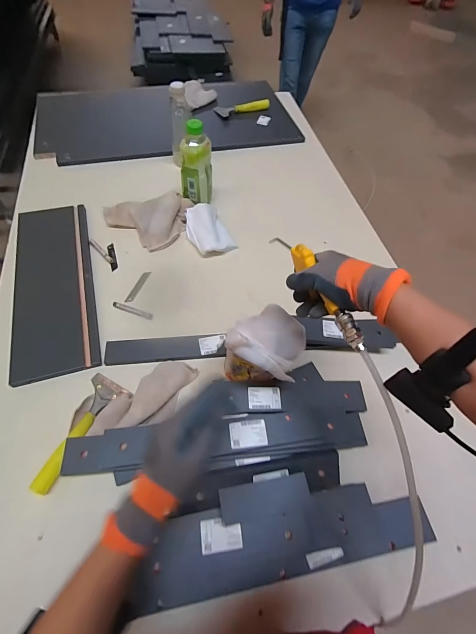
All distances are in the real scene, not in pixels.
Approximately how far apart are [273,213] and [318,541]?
0.84 metres

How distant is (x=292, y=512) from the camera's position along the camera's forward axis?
0.48 meters

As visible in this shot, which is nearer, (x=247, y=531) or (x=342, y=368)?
(x=247, y=531)

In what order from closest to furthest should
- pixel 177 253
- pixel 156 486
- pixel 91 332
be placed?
1. pixel 156 486
2. pixel 91 332
3. pixel 177 253

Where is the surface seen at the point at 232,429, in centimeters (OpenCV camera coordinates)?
(-1.0, 18.9, 51.0)

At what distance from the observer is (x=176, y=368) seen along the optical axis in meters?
0.63

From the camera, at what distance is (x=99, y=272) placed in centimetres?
77.3

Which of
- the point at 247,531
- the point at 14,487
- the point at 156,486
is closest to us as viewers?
the point at 156,486

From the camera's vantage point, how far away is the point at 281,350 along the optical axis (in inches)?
19.58

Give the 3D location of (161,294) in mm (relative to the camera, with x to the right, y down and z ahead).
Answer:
(-195, -56, 779)

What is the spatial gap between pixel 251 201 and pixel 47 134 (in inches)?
28.41

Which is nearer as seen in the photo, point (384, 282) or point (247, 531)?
point (384, 282)

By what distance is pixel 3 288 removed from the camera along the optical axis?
71.4 centimetres

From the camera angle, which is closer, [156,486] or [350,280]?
[156,486]

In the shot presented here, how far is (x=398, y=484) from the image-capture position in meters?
0.58

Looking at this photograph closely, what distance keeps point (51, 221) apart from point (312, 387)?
31.74 inches

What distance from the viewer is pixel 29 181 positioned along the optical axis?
926 mm

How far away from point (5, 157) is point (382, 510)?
245.6 cm

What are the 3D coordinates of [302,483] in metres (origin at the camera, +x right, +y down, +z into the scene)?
(0.106, 0.272, 0.497)

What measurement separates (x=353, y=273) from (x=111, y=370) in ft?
1.71

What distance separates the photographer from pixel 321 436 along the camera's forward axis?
558 millimetres

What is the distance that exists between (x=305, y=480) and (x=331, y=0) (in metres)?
2.70

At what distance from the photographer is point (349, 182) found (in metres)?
2.13
